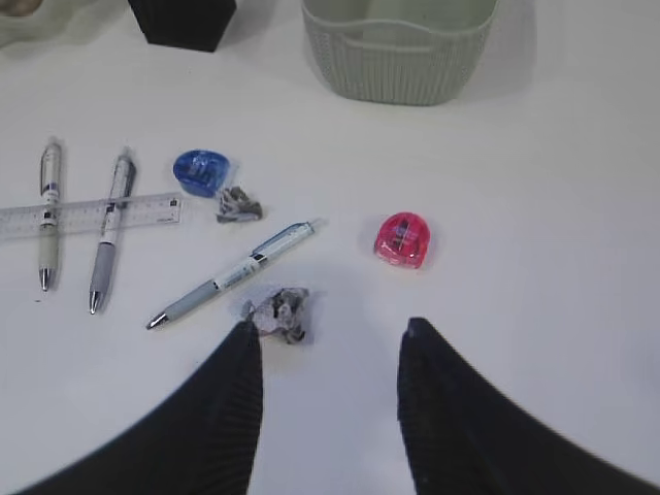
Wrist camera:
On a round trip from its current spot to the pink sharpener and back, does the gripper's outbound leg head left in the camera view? no
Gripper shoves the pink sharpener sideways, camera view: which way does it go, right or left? right
